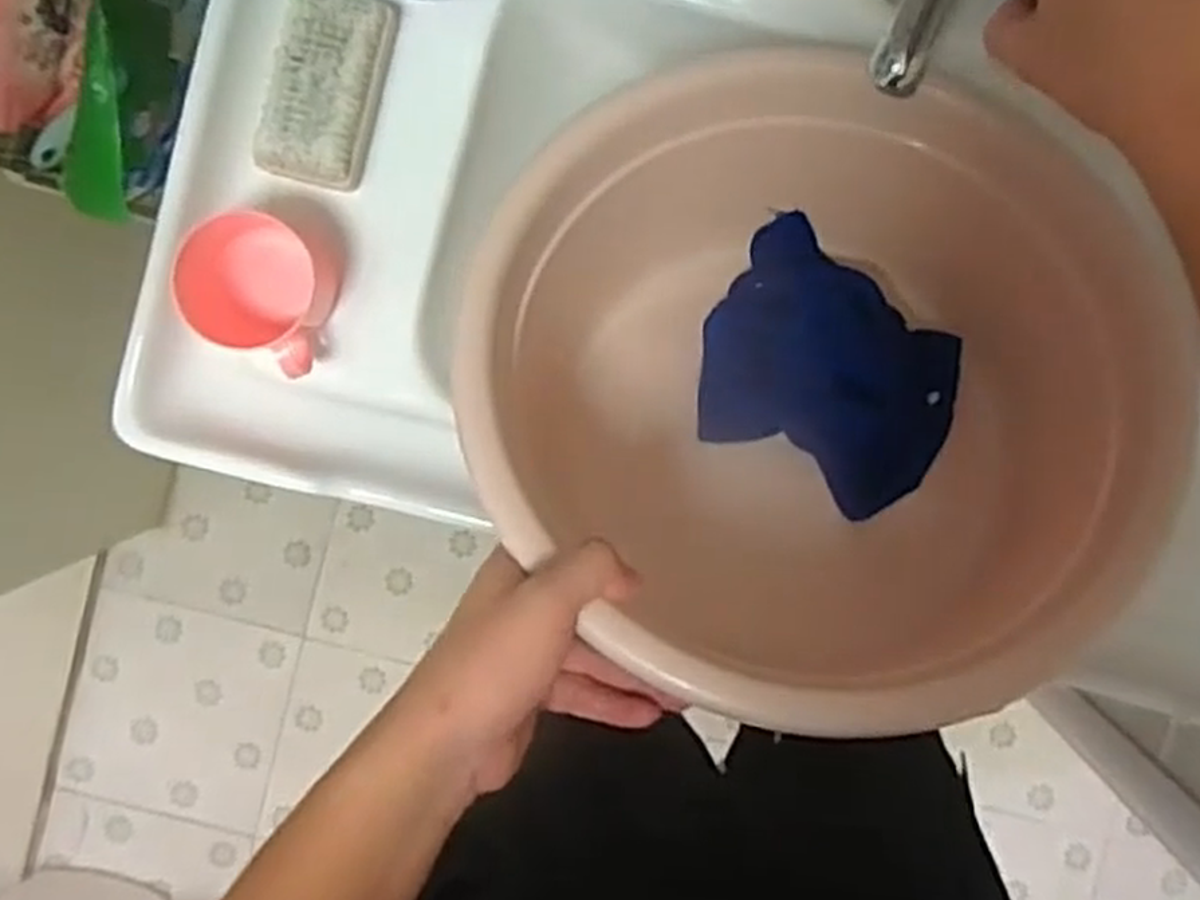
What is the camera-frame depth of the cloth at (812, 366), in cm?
63.0
